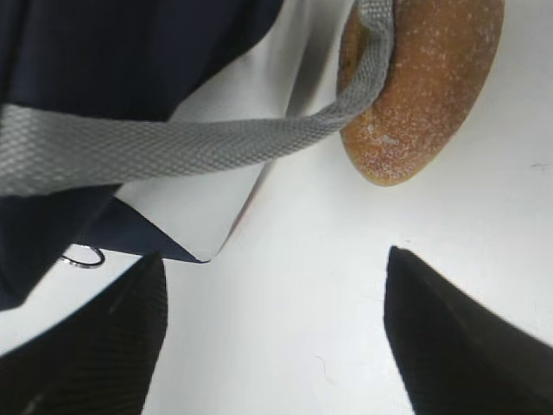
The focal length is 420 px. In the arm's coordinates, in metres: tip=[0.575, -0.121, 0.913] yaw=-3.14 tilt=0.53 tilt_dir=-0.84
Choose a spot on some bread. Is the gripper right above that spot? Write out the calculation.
Bread: at (446, 38)
Going straight down, the gripper lands at: (354, 225)
Gap right in the image ≈ 0.047 m
Gap up in the image ≈ 0.085 m
Image right, in the arm's axes = (cos(yaw), sin(yaw)) = (cos(-3.14), sin(-3.14)) = (-1.000, -0.002)
Image up, in the arm's axes = (-sin(yaw), cos(yaw)) = (0.002, -1.000)
Move = gap right * image right + gap up * image up = 0.047 * (-1.000, -0.002) + 0.085 * (0.002, -1.000) = (-0.047, -0.085) m
New position = tip + move = (0.575, -0.121) + (-0.047, -0.085) = (0.528, -0.206) m
Distance to move = sqrt((-0.047)^2 + (-0.085)^2) = 0.097 m
Lined up (within 0.02 m)? 0.097 >= 0.02, so no
